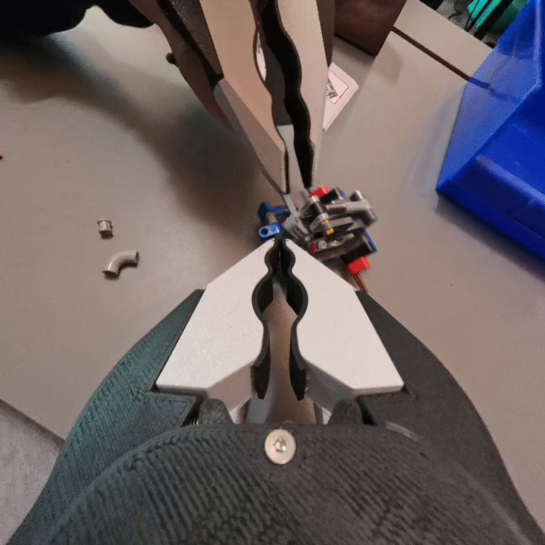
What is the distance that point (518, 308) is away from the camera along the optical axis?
0.228 meters

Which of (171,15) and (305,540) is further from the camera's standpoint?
(171,15)

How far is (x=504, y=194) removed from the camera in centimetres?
21.7

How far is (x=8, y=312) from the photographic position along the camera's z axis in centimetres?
13.9

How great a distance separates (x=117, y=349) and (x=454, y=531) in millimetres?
152

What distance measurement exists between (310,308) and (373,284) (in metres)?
0.131

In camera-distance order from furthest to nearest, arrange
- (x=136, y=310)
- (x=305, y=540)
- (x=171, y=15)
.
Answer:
(x=136, y=310) > (x=171, y=15) > (x=305, y=540)

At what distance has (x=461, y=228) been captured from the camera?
249mm

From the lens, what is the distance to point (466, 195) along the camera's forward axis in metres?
0.243

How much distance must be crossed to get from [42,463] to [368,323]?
17.0cm

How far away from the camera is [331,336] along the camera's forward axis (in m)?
0.077

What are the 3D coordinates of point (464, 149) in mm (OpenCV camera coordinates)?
(184, -118, 241)

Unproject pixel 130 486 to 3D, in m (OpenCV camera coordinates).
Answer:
(-0.024, 0.036, 0.047)

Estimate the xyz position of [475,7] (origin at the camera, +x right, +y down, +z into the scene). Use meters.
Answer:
(1.319, -1.722, 1.595)

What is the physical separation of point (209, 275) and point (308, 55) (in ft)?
0.451

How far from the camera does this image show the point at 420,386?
0.064 meters

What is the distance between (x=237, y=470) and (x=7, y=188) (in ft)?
0.686

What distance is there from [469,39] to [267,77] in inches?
21.09

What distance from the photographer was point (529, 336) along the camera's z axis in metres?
0.219

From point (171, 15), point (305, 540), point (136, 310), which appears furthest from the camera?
point (136, 310)

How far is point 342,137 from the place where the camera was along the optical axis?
257mm

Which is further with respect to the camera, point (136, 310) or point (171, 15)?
point (136, 310)
